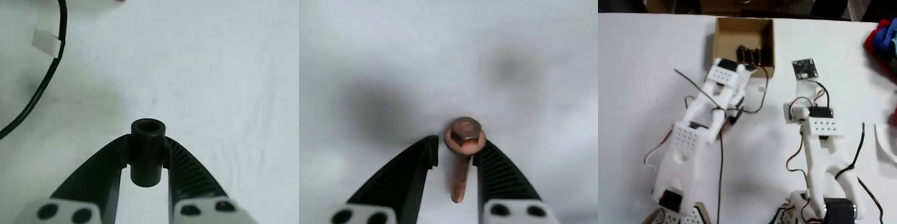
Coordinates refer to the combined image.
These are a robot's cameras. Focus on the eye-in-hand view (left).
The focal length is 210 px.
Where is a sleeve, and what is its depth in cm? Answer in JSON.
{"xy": [147, 139], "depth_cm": 11.5}
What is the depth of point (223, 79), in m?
0.18
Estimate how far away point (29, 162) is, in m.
0.17
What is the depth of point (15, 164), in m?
0.17
